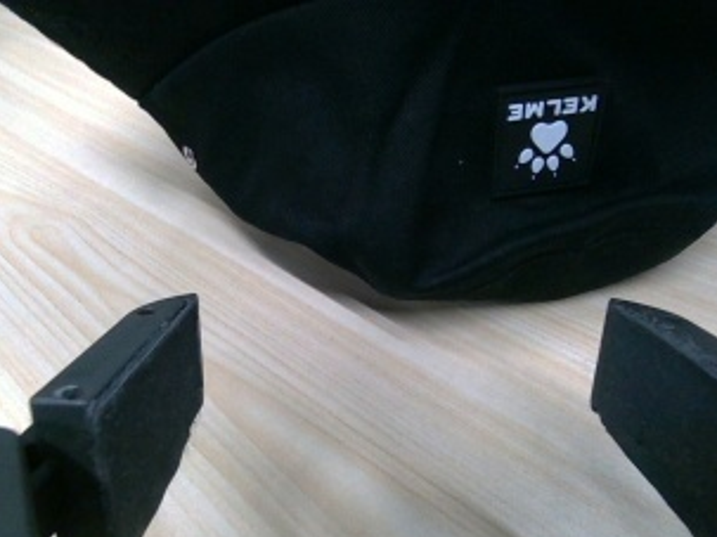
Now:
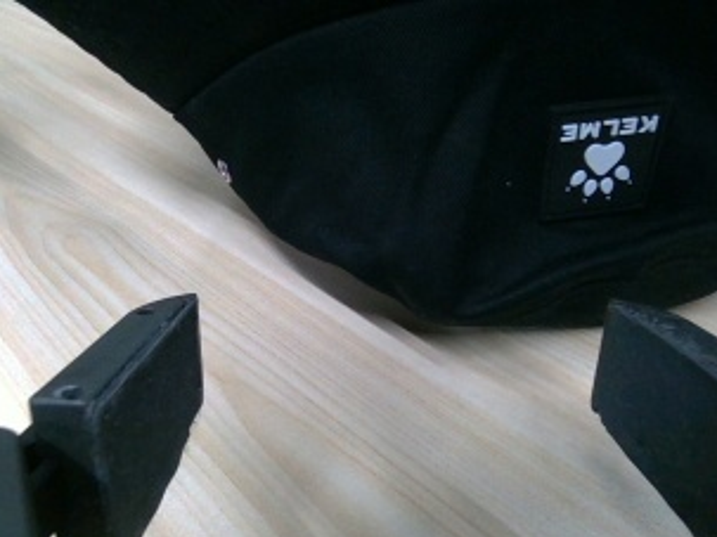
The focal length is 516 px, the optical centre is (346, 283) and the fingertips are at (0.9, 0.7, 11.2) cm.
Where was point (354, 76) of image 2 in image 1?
[310, 60]
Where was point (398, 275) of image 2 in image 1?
[359, 251]
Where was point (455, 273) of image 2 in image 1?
[411, 247]
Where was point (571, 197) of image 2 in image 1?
[520, 174]
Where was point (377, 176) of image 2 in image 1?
[335, 155]
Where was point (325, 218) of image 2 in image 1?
[287, 198]
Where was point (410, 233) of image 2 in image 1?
[367, 209]
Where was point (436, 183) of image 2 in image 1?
[391, 161]
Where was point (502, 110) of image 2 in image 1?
[451, 90]
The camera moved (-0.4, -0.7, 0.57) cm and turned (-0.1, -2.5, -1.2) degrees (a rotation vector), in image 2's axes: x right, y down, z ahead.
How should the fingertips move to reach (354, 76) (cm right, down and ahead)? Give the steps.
Match in image 1: (310, 60)
Lens distortion: small
Corrected for the turn = (310, 60) rotated by (0.1, 2.5, 1.2) degrees = (337, 59)
Shift in x = 337 - 354 = -17 px
Pixels from centre = 337 - 346 = -9 px
Depth = (focal length × move right - pixels from centre × move ahead) / shift = (516 × (-0.4) - (-9) × 0.57) / (-17) = (-206.4 - (-5.13)) / (-17) = -201.27 / (-17) = 11.8 cm
Right of the camera = (x - centre x) × depth / focal length = (354 - 346) × 11.8 / 516 = 0.2 cm
Down from the camera = (y - centre y) × depth / focal length = (76 - 283) × 11.8 / 516 = -4.7 cm
From the fingertips = (right, down, depth) - fingertips = (0.2, -4.7, 11.8) - (0.9, 0.7, 11.2) = (-0.7, -5.4, 0.6) cm
Between the fingers? no
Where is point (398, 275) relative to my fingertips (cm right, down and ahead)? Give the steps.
Match in image 1: (359, 251)
Lens distortion: small
Corrected for the turn = (359, 251) rotated by (0.1, 2.5, 1.2) degrees = (382, 251)
Shift in y = 251 - 275 = -24 px
Pixels from centre = 251 - 283 = -32 px
Depth = (focal length × move down - pixels from centre × move ahead) / shift = (516 × (-0.7) - (-32) × 0.57) / (-24) = (-361.2 - (-18.24)) / (-24) = -342.96 / (-24) = 14.3 cm
Right of the camera = (x - centre x) × depth / focal length = (398 - 346) × 14.3 / 516 = 1.4 cm
Down from the camera = (y - centre y) × depth / focal length = (275 - 283) × 14.3 / 516 = -0.2 cm
From the fingertips = (right, down, depth) - fingertips = (1.4, -0.2, 14.3) - (0.9, 0.7, 11.2) = (0.5, -0.9, 3.1) cm
Between the fingers? no
